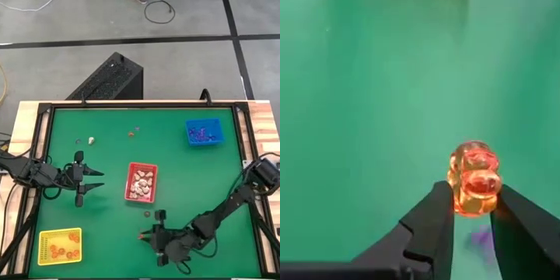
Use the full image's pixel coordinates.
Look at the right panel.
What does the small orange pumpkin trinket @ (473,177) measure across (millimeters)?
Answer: 16 mm
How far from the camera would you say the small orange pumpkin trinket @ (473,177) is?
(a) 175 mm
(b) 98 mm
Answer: (b)
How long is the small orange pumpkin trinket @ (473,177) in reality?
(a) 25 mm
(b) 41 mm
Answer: (a)
